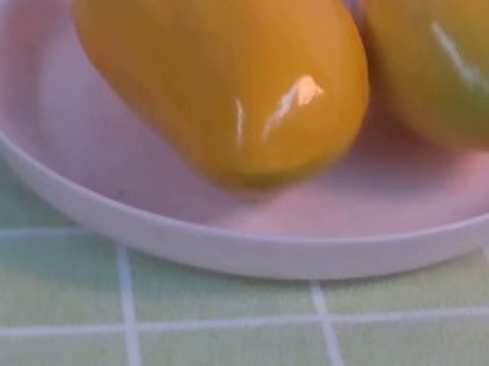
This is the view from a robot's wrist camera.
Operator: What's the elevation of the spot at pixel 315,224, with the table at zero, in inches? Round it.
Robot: 0 inches
